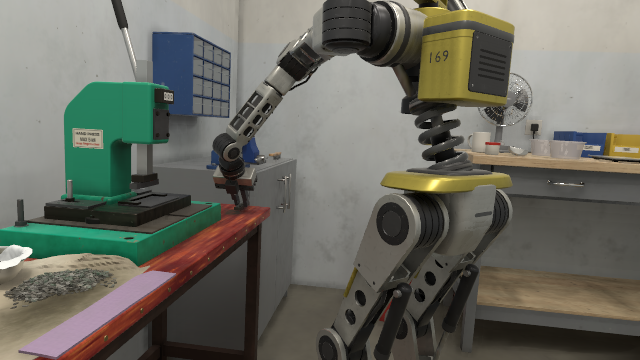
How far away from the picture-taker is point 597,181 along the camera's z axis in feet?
5.62

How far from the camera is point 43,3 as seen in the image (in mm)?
1040

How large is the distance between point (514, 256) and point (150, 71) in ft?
7.25

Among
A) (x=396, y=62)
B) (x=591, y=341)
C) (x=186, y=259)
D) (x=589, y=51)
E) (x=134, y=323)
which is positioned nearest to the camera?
(x=134, y=323)

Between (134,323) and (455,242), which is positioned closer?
(134,323)

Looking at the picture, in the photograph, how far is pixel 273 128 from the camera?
247.9 centimetres

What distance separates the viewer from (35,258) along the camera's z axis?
28.97 inches

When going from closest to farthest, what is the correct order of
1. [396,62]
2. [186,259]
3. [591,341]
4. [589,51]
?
1. [186,259]
2. [396,62]
3. [591,341]
4. [589,51]

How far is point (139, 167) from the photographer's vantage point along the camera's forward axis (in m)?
0.90

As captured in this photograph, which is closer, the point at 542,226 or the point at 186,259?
the point at 186,259

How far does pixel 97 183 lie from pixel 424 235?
2.251ft

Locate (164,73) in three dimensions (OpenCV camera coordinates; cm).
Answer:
(-58.2, -39.9, 154.5)

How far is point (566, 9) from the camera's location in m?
2.19

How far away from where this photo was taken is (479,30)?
2.468ft

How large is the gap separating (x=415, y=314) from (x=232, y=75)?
179.8 cm

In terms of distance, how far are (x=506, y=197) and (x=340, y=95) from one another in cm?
158.4

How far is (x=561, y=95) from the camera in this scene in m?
2.24

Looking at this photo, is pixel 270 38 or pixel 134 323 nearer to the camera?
pixel 134 323

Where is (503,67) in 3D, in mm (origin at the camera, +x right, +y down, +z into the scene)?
(362, -222, 813)

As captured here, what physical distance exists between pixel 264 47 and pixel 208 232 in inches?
67.57

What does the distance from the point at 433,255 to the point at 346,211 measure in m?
1.48

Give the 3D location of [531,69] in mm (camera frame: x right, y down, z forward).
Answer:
(1151, -601, 2245)

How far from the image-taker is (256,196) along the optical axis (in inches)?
61.08
